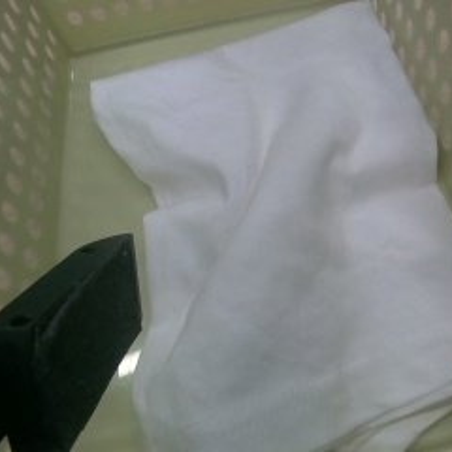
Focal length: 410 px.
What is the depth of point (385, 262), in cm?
17.0
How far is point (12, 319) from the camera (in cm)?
6.1
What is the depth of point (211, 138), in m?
0.19
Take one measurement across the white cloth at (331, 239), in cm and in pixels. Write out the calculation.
Physical size ≈ 13.7 cm
Edges: (151, 295), (446, 204)
Size in pixels = √((446 − 151)² + (295 − 204)²) = 309 px
